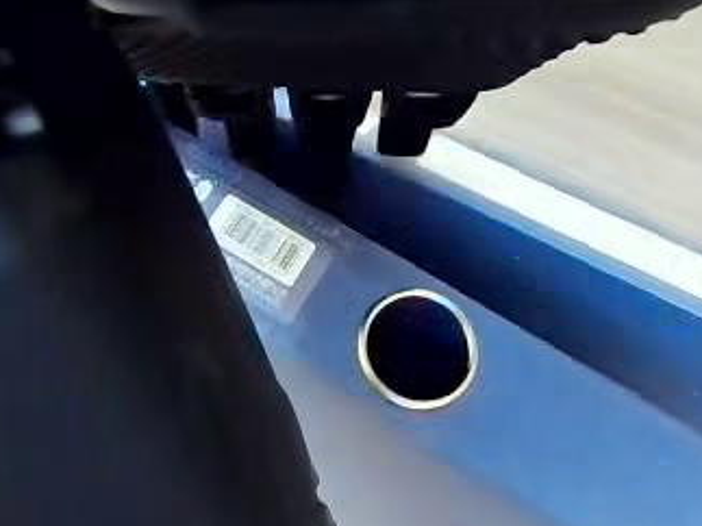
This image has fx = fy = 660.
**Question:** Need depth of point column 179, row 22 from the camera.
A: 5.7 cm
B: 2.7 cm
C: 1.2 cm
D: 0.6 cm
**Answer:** A: 5.7 cm

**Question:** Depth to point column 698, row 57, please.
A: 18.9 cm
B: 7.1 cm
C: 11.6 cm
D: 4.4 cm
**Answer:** A: 18.9 cm

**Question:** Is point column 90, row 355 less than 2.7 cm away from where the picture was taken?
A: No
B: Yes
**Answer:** A: No

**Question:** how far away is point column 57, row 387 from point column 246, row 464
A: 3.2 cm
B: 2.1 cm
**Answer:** B: 2.1 cm

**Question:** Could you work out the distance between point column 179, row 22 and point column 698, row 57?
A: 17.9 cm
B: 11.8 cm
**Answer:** A: 17.9 cm

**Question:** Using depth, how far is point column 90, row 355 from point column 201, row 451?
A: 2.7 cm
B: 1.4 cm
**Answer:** B: 1.4 cm

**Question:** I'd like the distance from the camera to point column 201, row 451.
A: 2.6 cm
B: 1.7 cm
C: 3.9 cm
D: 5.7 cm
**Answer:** D: 5.7 cm

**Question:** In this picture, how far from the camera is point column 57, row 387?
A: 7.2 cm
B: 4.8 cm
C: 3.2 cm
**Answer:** B: 4.8 cm

